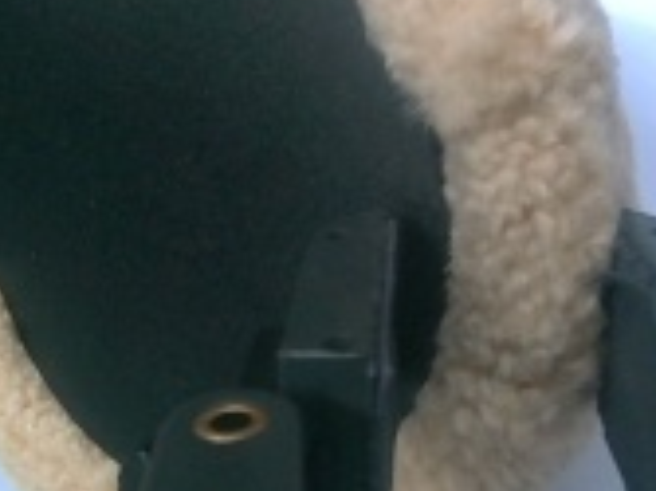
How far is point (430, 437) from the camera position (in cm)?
10.3

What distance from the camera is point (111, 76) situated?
117mm

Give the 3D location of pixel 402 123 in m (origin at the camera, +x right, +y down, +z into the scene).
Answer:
(0.009, -0.014, 0.095)

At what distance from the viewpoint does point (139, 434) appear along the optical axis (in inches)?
5.75

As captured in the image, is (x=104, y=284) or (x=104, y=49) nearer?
(x=104, y=49)

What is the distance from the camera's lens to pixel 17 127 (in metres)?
0.14

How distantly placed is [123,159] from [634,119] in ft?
0.34

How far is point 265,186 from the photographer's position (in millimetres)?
108

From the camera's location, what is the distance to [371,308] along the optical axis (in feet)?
0.26

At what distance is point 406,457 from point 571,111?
4.7 cm

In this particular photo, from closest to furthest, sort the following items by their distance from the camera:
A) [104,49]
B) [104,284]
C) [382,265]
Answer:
[382,265]
[104,49]
[104,284]

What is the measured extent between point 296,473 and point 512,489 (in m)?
0.04

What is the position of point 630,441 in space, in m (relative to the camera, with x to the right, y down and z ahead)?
(0.030, 0.019, 0.082)

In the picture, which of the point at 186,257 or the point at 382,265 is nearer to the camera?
the point at 382,265

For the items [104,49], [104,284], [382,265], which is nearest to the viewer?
[382,265]

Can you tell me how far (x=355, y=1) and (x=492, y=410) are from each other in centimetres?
4.8

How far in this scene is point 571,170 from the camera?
0.292ft

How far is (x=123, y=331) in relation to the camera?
0.14 metres

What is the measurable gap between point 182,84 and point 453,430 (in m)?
0.05

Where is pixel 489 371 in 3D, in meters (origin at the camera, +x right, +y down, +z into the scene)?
(0.018, 0.014, 0.095)

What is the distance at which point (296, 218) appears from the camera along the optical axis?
10.6 centimetres

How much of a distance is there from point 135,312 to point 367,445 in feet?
0.23

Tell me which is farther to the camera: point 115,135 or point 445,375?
point 115,135
